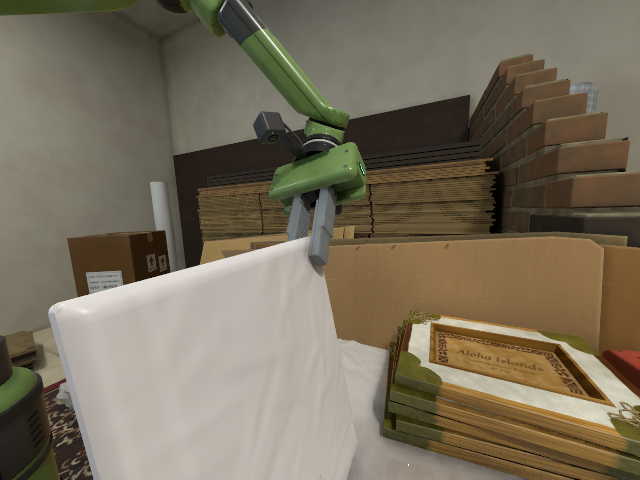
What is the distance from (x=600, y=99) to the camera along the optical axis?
1.196m

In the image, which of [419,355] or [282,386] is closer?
[282,386]

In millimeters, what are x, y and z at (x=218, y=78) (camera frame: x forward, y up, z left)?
(2205, 1565, 984)

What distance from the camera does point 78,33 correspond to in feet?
6.136

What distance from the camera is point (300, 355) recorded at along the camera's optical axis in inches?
7.06

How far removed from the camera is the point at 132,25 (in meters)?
2.210

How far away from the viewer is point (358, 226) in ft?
3.198

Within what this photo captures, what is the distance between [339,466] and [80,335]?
24.2 centimetres

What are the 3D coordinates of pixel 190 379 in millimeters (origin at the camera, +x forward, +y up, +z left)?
(101, -62, 57)

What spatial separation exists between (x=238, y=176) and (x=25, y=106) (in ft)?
5.854

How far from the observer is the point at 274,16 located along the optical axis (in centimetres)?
188.3

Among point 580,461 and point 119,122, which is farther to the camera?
point 119,122

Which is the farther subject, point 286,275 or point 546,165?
point 546,165

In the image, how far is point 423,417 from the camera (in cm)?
25.9

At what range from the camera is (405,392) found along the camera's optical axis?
266mm

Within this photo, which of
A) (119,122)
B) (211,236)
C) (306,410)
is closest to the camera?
(306,410)

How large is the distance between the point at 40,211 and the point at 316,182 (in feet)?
8.385

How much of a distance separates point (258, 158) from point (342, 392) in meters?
2.170

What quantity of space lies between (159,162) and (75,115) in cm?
67.9

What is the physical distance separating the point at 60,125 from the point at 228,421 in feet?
9.145

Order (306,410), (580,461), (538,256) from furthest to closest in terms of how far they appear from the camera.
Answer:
(538,256), (580,461), (306,410)

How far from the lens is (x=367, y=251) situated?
51.8 centimetres

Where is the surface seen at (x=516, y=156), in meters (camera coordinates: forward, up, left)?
(0.680, 0.250, -0.588)
